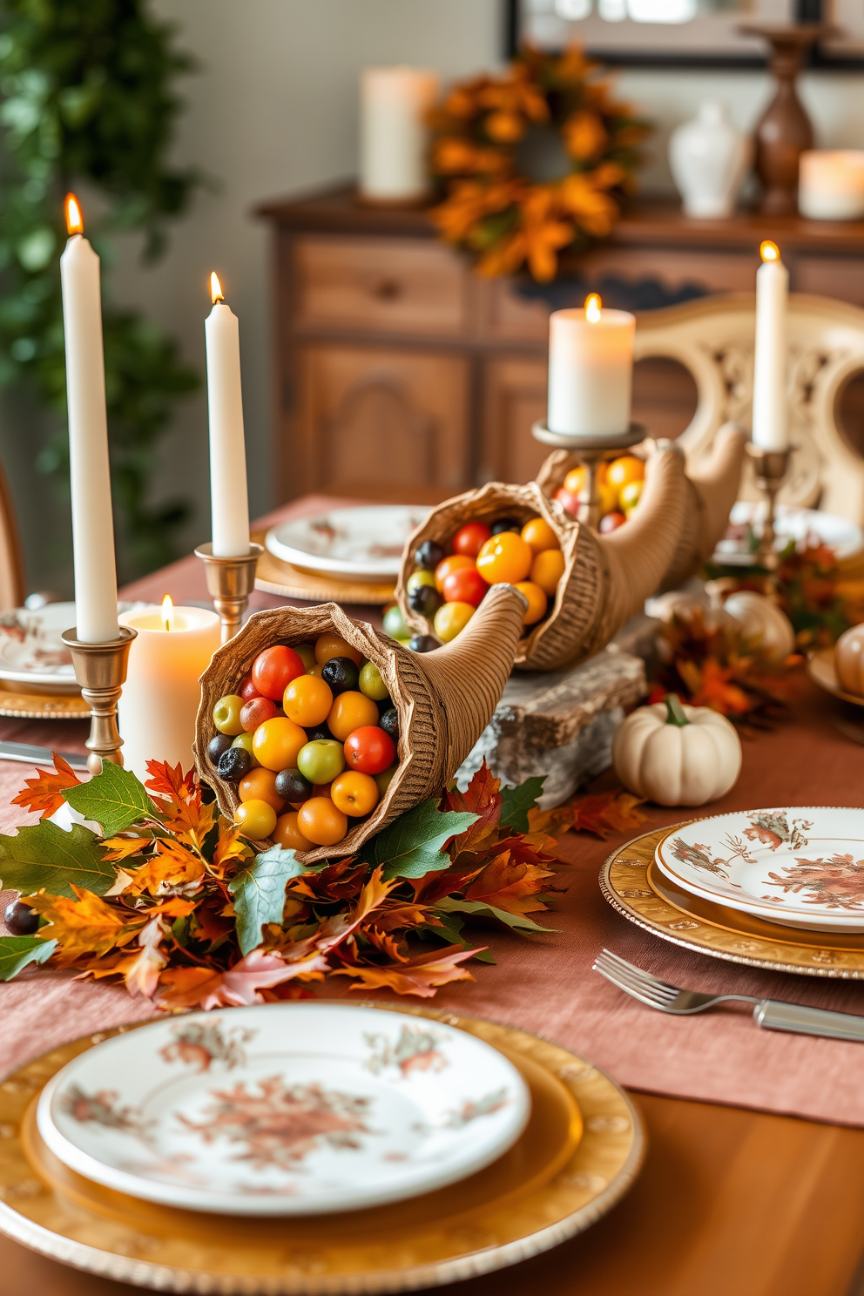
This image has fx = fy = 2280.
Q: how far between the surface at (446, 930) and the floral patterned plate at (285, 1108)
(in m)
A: About 0.205 metres.
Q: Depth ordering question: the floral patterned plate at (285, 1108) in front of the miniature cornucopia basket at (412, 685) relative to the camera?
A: Yes
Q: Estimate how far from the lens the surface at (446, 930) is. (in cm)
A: The depth is 126.5 centimetres.
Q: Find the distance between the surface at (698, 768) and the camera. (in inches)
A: 58.5 inches, roughly.
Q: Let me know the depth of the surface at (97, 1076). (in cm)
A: I'd estimate 108.6 centimetres.
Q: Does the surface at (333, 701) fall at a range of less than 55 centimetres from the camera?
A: No
